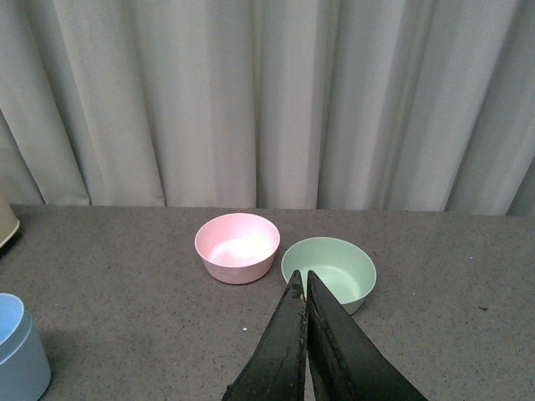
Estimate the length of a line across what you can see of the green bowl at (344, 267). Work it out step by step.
True size ≈ 11.7 cm
Edges: (288, 249), (372, 288)
Apparent size = sqrt((372 - 288)^2 + (288 - 249)^2) = 93 px
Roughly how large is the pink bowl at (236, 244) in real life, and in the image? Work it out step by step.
True size ≈ 11.4 cm
Edges: (196, 248), (277, 248)
Apparent size = 277 - 196 = 81 px
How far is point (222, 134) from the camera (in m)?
0.536
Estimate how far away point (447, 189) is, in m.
0.598
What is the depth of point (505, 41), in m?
0.462
